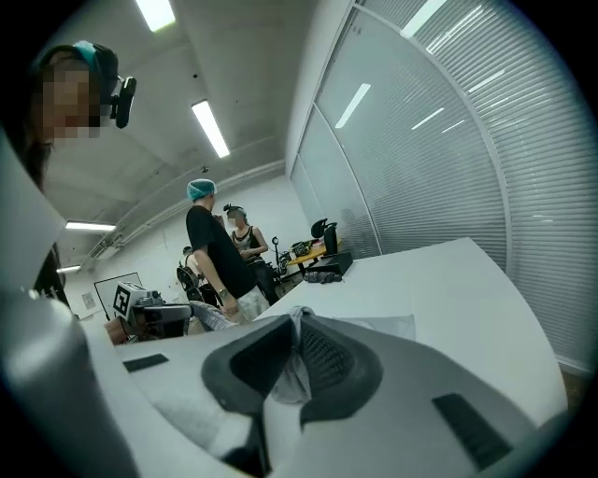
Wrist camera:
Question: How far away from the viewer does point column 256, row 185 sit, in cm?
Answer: 313.9 cm

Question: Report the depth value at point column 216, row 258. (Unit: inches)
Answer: 32.1 in

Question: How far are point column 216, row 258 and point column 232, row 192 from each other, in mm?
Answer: 2761 mm

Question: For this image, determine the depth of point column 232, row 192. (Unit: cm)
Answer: 303.9 cm

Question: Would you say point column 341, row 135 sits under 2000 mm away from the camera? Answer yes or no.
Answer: Yes

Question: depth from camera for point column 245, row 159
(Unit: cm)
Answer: 301.2 cm

